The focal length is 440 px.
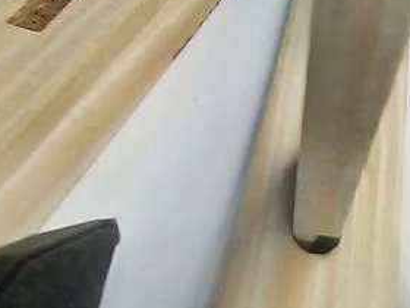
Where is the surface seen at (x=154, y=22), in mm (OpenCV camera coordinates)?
(-17, -45, 163)

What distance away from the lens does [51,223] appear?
0.469 ft

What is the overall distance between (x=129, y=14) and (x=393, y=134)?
9.4 centimetres

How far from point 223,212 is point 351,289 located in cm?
5.1

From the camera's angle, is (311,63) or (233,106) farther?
(233,106)

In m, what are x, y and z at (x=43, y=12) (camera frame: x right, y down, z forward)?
(-0.053, -0.048, 0.168)

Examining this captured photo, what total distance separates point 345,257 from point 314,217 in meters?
0.015

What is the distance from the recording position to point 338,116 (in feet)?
0.198

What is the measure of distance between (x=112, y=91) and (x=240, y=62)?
48mm

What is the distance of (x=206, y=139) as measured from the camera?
0.494 feet

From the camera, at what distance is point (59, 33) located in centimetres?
15.5

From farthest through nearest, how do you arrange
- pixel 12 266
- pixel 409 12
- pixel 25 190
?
pixel 25 190, pixel 12 266, pixel 409 12

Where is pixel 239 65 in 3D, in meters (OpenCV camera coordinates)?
(0.013, -0.033, 0.169)

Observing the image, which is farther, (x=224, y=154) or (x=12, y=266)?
(x=224, y=154)

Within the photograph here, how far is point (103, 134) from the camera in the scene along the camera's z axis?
15.4 centimetres

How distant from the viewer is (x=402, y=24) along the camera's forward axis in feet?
0.159

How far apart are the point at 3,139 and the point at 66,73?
26mm

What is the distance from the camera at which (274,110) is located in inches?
4.92

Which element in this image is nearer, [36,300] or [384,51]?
[384,51]

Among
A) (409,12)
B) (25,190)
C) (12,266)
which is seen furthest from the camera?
(25,190)

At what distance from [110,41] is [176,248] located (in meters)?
0.070

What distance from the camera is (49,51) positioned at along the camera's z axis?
0.150 meters

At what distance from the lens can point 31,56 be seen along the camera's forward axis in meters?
0.150
